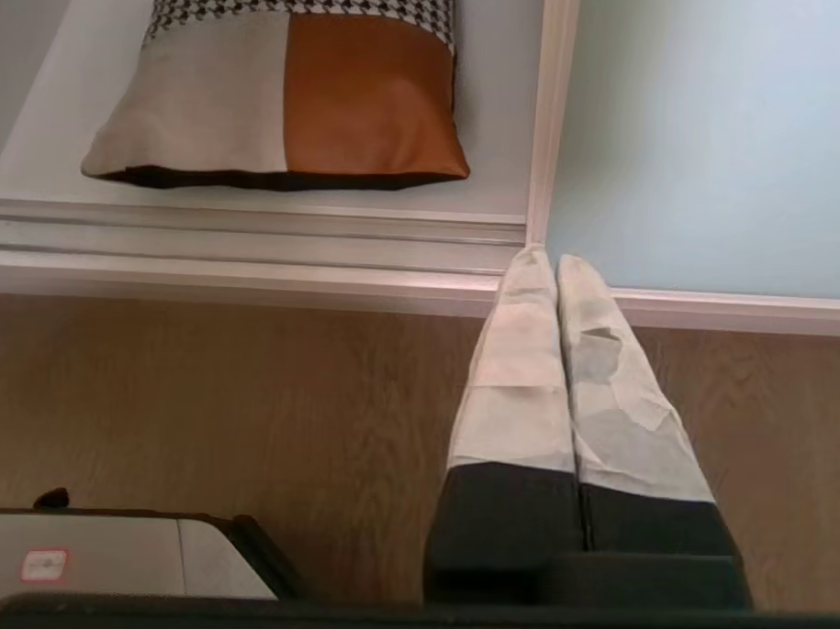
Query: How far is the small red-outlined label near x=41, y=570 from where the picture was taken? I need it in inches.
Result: 17.1 inches or so.
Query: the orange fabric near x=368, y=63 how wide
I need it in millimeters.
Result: My estimate is 192 millimeters.
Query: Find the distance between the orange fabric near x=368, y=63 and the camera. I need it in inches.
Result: That's 26.9 inches.
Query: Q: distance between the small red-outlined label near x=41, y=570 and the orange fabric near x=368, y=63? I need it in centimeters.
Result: Somewhere around 57.0 centimeters.
